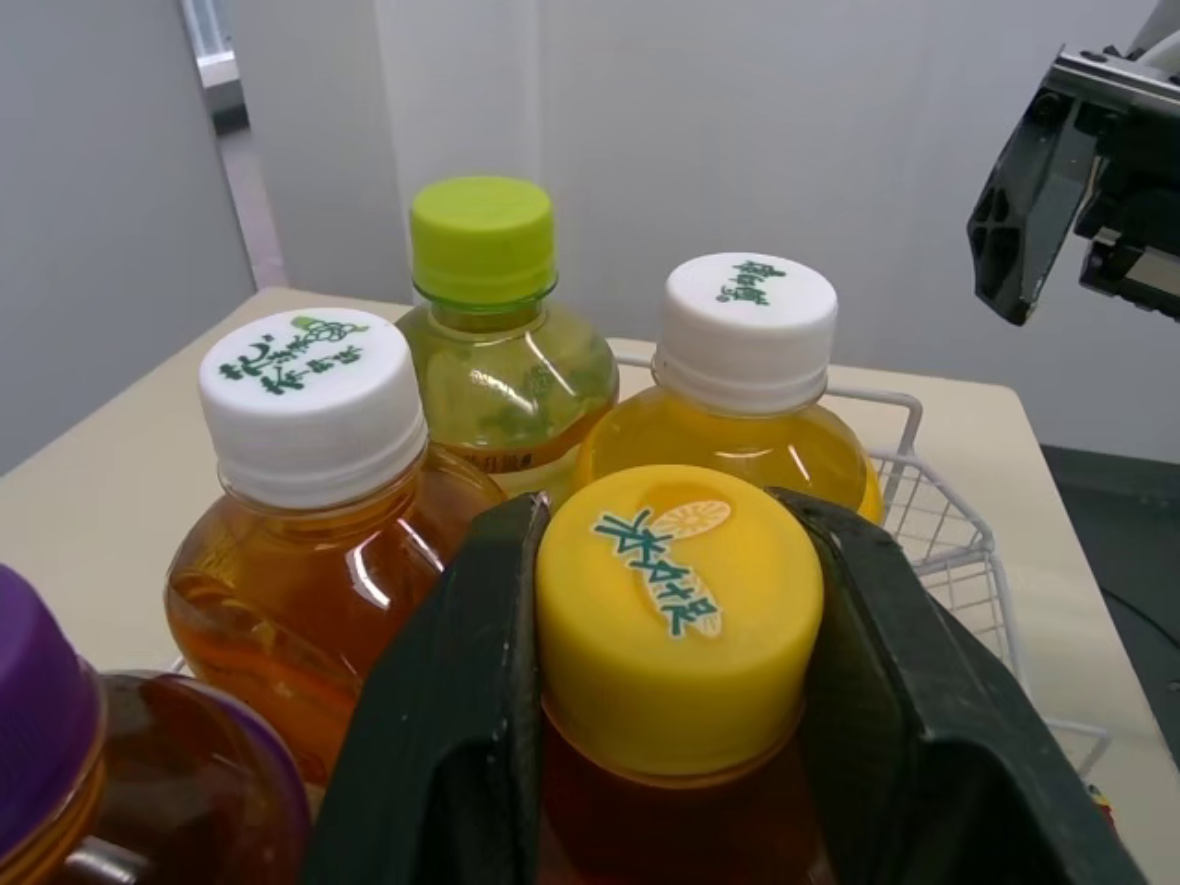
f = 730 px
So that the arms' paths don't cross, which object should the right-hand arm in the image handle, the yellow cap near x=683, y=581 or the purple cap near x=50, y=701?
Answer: The yellow cap
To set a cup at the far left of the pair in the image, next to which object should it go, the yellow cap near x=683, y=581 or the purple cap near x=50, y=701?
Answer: The purple cap
